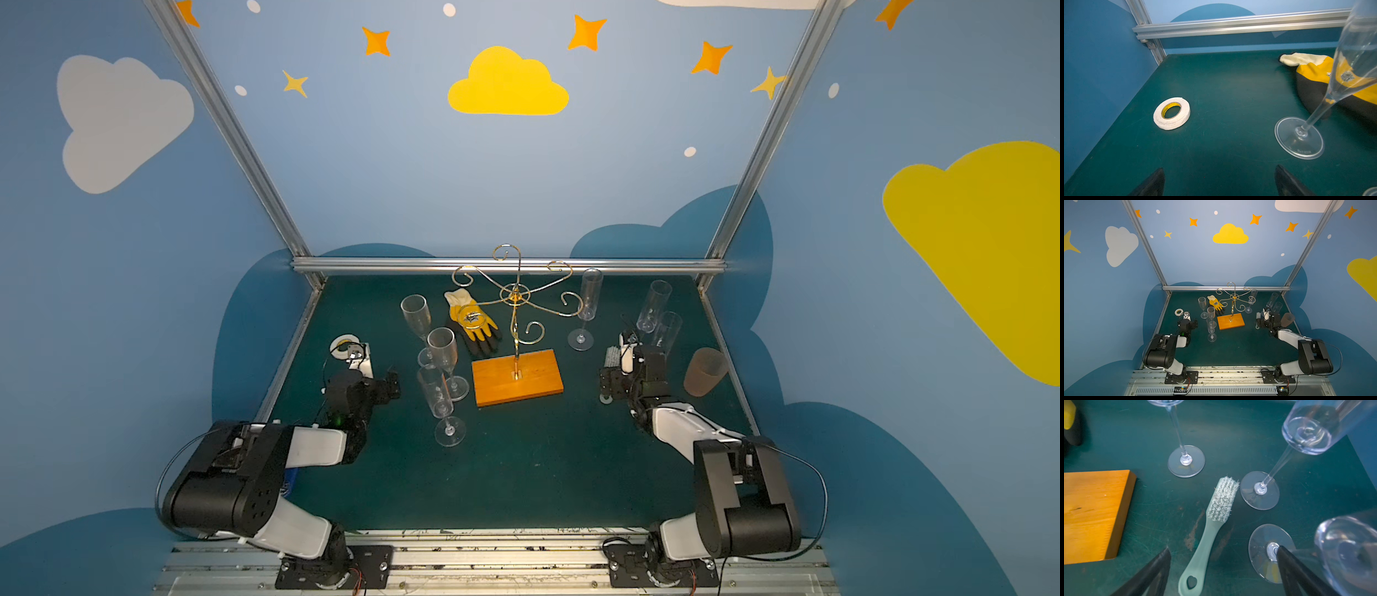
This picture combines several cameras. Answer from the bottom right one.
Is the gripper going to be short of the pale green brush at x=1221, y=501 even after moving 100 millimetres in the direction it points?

no

